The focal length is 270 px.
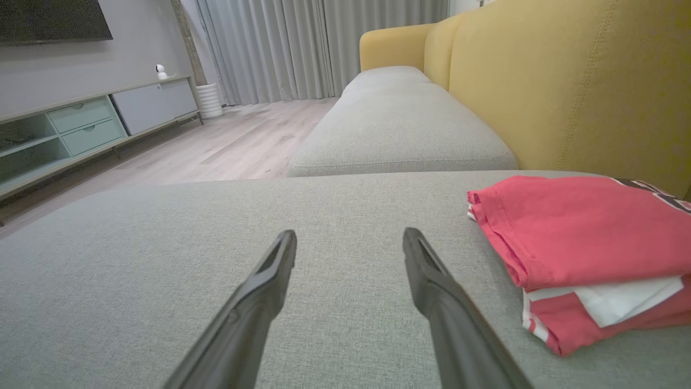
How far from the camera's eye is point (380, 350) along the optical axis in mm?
190

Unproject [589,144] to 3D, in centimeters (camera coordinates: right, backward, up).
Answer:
(45.9, -48.3, 13.4)

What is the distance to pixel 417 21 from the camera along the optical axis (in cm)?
303.5

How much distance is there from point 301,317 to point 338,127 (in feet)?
2.148

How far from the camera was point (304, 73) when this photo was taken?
3509 mm

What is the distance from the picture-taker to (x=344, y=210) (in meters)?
0.341

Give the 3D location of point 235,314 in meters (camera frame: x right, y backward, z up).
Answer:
(-0.029, -0.069, -0.026)

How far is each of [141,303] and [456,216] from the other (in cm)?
34.2

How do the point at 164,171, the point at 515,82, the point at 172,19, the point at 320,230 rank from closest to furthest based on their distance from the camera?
the point at 320,230 < the point at 515,82 < the point at 164,171 < the point at 172,19

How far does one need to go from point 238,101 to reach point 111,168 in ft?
7.521

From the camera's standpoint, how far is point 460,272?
0.787ft

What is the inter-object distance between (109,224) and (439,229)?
1.550 feet

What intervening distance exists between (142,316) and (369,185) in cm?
31.6

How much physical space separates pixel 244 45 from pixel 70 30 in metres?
1.950

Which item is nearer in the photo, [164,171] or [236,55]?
[164,171]

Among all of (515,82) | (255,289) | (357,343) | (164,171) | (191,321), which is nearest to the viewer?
(255,289)

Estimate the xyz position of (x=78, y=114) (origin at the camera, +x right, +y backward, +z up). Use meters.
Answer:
(-1.782, -1.689, 0.674)

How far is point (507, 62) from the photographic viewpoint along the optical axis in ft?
2.299

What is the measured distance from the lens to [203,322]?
22.4 cm

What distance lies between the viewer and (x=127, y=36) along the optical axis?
2.323 meters

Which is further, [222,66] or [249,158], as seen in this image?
[222,66]

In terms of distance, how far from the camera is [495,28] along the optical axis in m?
0.784

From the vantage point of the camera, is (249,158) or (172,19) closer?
(249,158)
